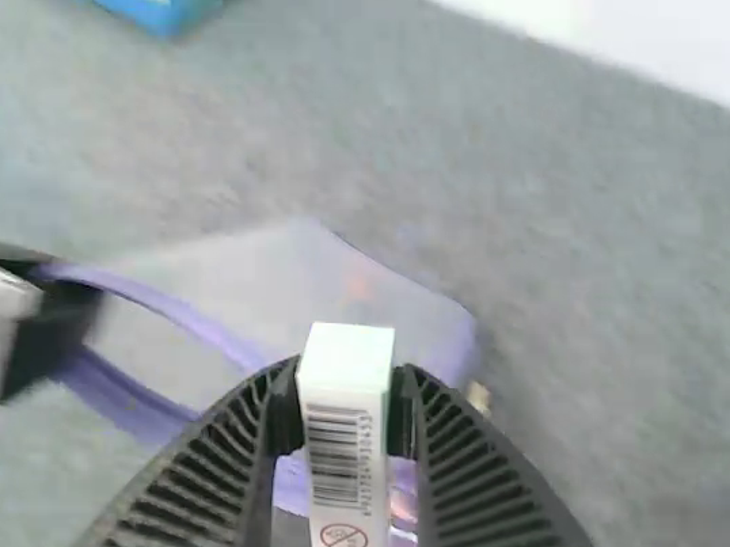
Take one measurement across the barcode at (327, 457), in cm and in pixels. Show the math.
True size ≈ 1.1 cm
Edge pixels: (308, 457), (360, 457)
Size in the image = 360 − 308 = 52 px
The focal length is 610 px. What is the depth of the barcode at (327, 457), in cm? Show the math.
Depth = focal length × true size ÷ size in the image = 610 × 1.1 ÷ 52 = 12.9 cm
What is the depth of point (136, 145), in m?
0.455
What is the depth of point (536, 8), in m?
0.466
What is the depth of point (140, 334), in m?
0.372
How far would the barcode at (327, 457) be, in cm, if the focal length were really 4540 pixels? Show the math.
Depth = focal length × true size ÷ size in the image = 4540 × 1.1 ÷ 52 = 96.0 cm
